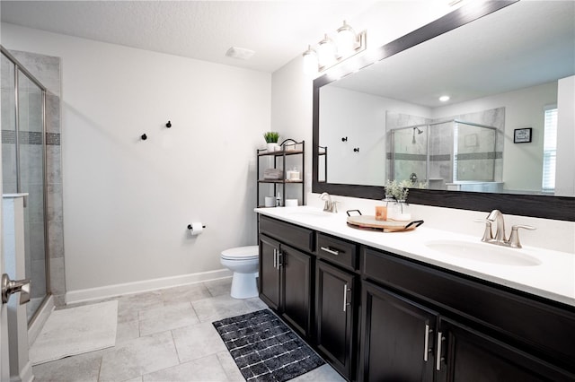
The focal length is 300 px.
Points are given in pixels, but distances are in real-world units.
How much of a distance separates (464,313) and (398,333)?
1.10ft

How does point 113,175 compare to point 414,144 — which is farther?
point 113,175

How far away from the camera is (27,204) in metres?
2.16

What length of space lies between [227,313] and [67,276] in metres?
1.50

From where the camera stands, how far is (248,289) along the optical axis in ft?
9.24

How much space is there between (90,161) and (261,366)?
2293 millimetres

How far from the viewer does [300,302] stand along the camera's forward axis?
6.59 feet

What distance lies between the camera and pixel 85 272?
2754 mm

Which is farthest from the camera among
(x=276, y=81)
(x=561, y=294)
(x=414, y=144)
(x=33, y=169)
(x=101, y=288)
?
(x=276, y=81)

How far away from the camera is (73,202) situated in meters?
2.68

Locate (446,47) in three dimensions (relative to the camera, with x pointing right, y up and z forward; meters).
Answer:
(0.89, 0.80, 1.68)

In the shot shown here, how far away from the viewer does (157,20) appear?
92.5 inches

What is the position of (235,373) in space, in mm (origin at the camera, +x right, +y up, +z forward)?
(-300, -1061, 1747)

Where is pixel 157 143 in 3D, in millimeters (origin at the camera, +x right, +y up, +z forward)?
(-1289, 477, 2990)

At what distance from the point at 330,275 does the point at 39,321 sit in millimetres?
2169

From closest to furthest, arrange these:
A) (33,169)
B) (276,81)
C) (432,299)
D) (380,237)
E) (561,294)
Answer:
(561,294)
(432,299)
(380,237)
(33,169)
(276,81)

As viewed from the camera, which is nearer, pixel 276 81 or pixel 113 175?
pixel 113 175

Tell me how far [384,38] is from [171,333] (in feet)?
8.44

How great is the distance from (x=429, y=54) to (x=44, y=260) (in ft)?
10.7

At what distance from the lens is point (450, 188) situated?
1.68m

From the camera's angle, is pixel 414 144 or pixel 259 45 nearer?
pixel 414 144

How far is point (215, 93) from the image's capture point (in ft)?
10.6

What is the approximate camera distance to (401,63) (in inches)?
77.2
